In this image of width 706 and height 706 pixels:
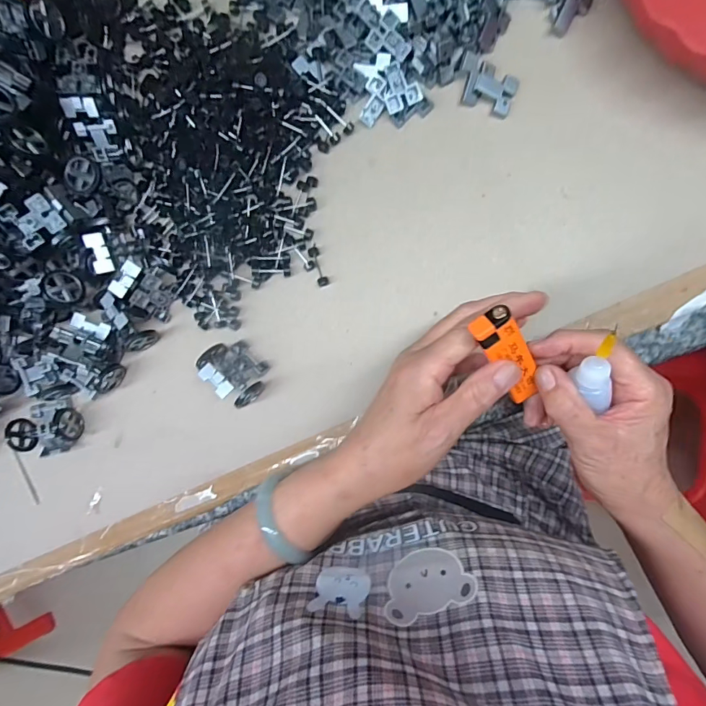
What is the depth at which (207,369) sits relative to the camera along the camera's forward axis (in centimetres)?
32.0

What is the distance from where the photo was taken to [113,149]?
1.131ft

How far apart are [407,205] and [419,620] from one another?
0.934ft

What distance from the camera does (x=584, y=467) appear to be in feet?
0.82

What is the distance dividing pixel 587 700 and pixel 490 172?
0.33 metres

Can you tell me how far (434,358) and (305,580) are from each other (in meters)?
0.15

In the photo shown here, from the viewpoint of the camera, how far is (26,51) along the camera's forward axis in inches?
12.91

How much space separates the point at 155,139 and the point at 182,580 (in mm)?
334

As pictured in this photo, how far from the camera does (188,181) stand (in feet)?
1.09

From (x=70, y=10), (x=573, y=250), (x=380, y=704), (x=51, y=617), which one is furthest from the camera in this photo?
(x=51, y=617)

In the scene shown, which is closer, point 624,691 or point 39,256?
point 624,691

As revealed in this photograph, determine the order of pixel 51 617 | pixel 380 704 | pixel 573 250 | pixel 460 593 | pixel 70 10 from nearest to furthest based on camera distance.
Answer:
pixel 380 704
pixel 460 593
pixel 573 250
pixel 70 10
pixel 51 617

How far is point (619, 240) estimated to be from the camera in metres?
0.31

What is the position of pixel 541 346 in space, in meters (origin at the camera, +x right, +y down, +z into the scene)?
(0.116, -0.003, 0.252)

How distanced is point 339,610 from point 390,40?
386 mm

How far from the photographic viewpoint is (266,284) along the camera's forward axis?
34.2 cm

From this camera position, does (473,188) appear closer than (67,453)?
Yes

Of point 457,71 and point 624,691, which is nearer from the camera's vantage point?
point 624,691

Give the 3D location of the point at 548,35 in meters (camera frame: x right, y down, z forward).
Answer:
(0.147, -0.235, 0.324)

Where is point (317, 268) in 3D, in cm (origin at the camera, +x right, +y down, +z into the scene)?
(-2.7, -6.5, 33.7)

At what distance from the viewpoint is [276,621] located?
0.720ft

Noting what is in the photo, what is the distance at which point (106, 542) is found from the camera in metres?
0.36

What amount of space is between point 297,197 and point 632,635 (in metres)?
0.35
